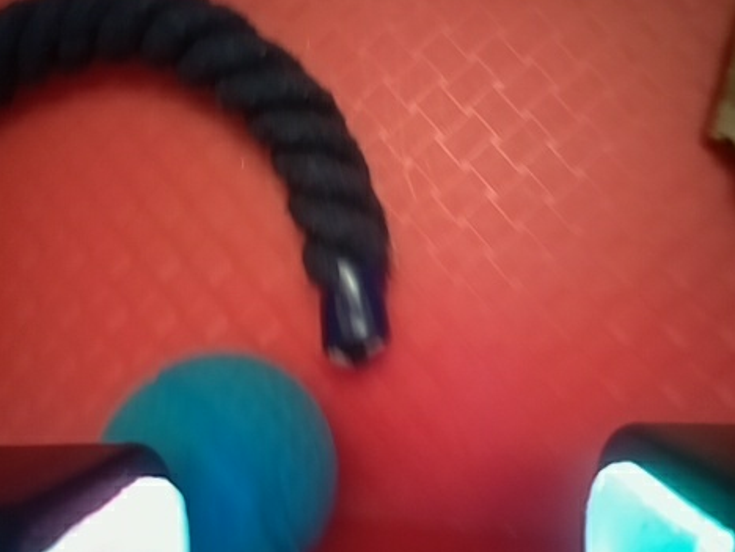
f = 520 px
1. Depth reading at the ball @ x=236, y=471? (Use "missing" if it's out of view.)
76 mm
